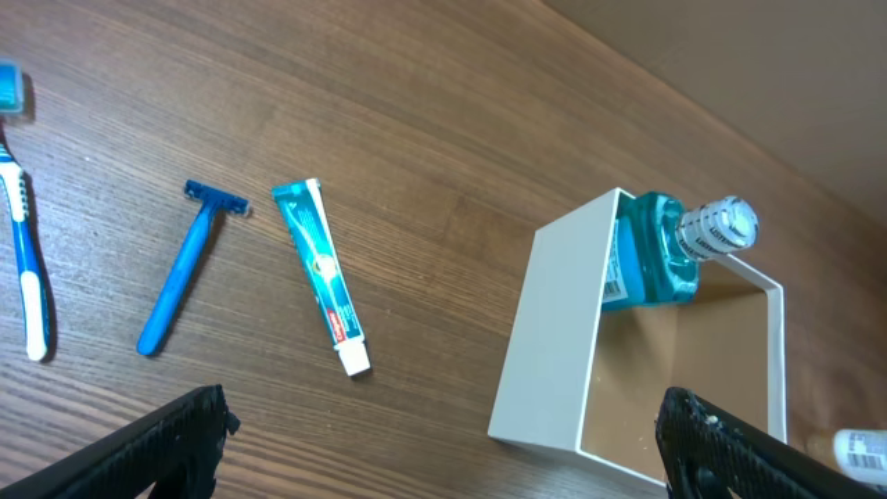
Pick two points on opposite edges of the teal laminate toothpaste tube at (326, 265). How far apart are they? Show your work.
True span ≈ 14.2 cm
Endpoints: (293, 183), (368, 368)
Apparent span = √((368 − 293)² + (368 − 183)²) = 200 px
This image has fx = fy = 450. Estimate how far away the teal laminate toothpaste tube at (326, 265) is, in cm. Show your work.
Distance from the camera = focal length × true span / apparent span = 450 × 14.2 / 200 = 31.9 cm
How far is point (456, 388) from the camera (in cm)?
34.1
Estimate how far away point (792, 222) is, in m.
0.597
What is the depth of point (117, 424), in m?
0.253
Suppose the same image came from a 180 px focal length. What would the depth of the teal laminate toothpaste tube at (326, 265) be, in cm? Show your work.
Distance from the camera = focal length × true span / apparent span = 180 × 14.2 / 200 = 12.8 cm
